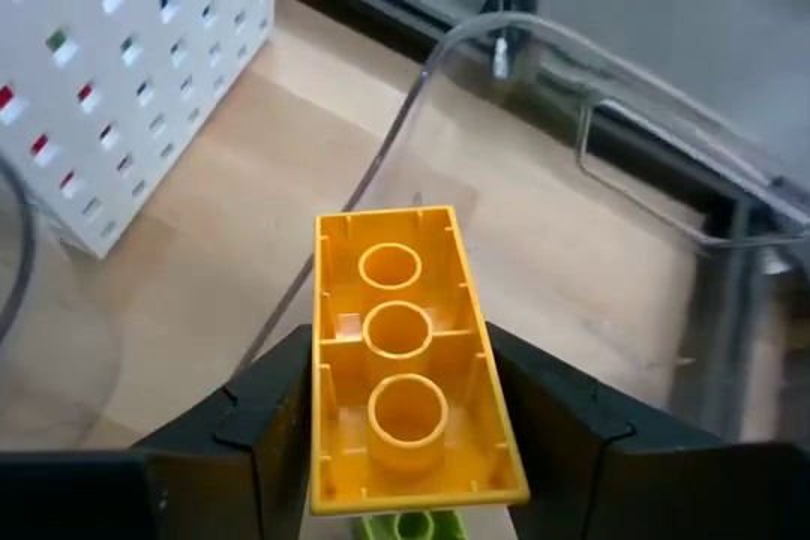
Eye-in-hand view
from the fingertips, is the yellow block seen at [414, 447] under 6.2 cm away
yes

